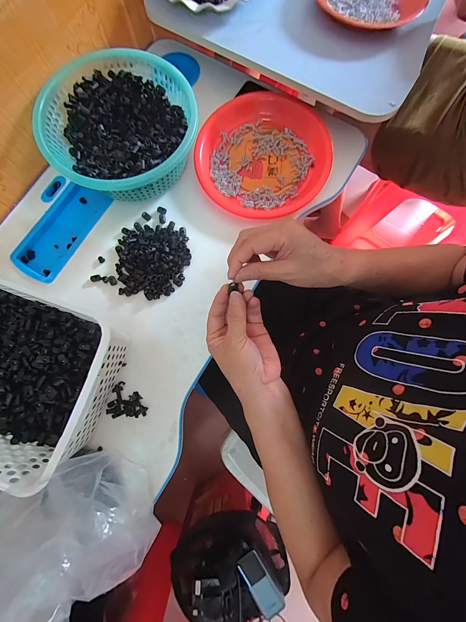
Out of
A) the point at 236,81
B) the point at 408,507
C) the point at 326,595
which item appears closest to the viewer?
the point at 408,507

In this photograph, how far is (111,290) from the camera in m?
0.438

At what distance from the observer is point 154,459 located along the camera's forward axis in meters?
0.390

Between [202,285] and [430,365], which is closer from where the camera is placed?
[430,365]

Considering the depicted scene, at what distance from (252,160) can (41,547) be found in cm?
58.9

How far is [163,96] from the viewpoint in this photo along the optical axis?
0.454 m

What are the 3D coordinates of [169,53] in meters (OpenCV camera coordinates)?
(-0.134, -0.539, 0.550)

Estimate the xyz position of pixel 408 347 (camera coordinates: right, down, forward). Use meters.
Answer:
(0.155, 0.032, 0.230)

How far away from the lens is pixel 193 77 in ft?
1.854

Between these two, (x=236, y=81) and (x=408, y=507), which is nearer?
(x=408, y=507)

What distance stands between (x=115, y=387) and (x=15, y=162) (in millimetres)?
425

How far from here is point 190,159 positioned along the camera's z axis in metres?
0.460

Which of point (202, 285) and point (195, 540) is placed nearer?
point (202, 285)

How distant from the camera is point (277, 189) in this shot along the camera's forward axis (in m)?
0.457

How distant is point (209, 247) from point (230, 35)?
0.367 m

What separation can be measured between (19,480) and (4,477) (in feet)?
0.052

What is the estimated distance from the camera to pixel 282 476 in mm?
284

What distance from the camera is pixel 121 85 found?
0.452 m

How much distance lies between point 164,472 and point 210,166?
19.99 inches

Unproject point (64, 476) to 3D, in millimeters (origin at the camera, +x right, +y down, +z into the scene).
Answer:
(-225, 220, 349)

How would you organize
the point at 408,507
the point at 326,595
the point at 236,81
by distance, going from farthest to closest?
the point at 236,81, the point at 326,595, the point at 408,507

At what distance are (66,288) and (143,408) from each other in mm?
240

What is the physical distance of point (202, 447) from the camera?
3.416 feet
